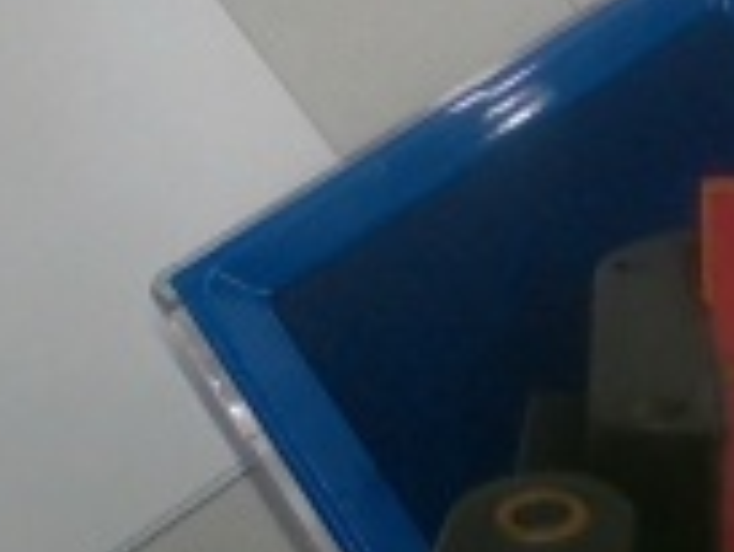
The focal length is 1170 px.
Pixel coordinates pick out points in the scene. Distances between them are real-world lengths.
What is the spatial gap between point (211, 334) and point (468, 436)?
0.103ft

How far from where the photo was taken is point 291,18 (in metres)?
0.173

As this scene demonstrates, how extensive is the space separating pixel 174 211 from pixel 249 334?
0.108ft

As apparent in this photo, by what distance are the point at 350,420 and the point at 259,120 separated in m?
0.053

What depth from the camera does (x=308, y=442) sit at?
5.15 inches

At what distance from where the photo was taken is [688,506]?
75 mm

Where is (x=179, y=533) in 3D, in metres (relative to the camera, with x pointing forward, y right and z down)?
(0.148, -0.021, 0.031)

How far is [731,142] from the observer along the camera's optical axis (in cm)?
13.4

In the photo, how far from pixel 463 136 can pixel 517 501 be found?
75 mm

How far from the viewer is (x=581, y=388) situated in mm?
122

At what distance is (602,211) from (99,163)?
0.072 m

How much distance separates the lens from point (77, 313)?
162mm

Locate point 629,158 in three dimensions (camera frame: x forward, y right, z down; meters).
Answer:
(0.136, 0.031, -0.014)

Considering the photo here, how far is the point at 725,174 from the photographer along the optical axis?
0.132 m

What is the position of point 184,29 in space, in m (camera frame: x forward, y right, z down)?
(0.176, -0.024, -0.035)

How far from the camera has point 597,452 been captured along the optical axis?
76mm

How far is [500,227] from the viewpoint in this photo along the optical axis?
0.136 m
